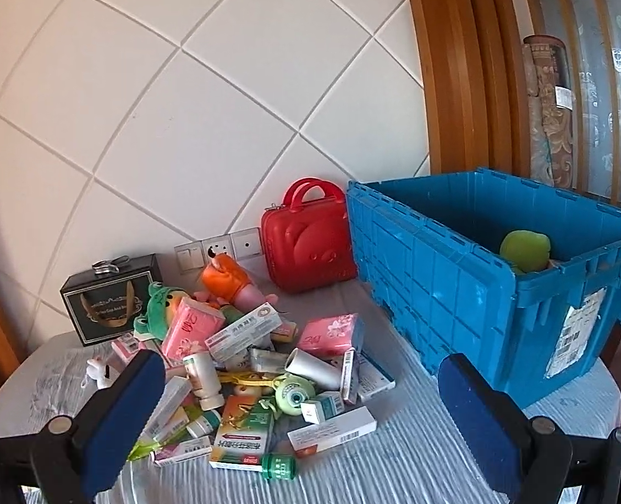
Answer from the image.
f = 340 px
Query: What's the distance from my viewpoint to the blue crate near (x=482, y=282)? If something is missing from the image, reply "N/A".
Result: Around 31.9 centimeters.
Query: If I drew a straight line from the point at (x=147, y=139) to the point at (x=108, y=286), how long would it be?
Result: It's about 39.3 centimeters.
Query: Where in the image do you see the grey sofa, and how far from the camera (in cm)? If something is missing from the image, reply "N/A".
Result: N/A
